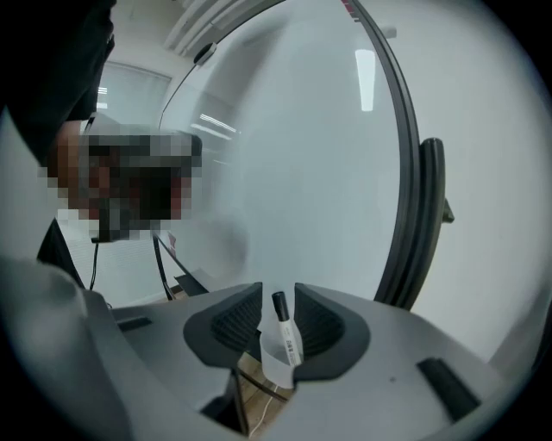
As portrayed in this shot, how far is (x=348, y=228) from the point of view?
122 millimetres

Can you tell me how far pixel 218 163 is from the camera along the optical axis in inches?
8.86

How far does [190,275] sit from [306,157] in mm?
456

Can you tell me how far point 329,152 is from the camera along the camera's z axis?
0.121 metres

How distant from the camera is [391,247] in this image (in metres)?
0.099

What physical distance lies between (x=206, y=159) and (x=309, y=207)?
0.247 metres

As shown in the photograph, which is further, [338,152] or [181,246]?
[181,246]

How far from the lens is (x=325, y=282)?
14.0 cm

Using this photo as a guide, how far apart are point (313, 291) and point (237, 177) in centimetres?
18.8

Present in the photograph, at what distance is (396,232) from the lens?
0.313ft

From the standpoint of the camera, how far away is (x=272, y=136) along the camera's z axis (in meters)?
0.155

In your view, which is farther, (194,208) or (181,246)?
(181,246)

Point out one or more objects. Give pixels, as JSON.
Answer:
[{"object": "small white holder", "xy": [272, 363]}, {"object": "whiteboard marker", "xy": [288, 338]}]

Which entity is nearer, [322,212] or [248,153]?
[322,212]

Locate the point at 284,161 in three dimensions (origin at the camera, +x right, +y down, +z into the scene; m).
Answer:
(0.009, -0.072, 0.151)

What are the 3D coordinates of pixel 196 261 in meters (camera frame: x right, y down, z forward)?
(-0.227, 0.116, 0.324)

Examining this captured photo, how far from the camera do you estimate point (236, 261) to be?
222mm

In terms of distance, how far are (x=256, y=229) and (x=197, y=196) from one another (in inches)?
7.96
